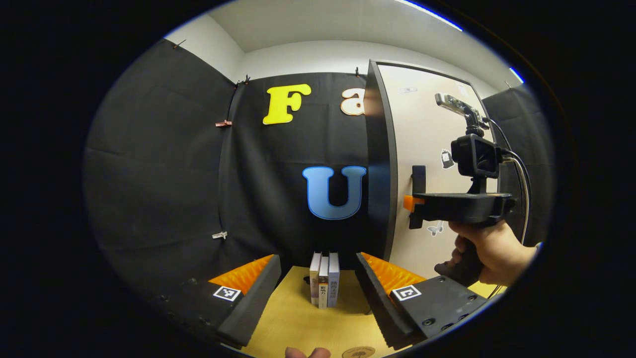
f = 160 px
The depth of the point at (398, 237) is 12.1 inches.
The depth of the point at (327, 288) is 16.8 inches.
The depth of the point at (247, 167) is 31.7 inches.
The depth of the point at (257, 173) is 31.8 inches.
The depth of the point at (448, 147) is 10.9 inches.
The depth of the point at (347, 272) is 29.0 inches.
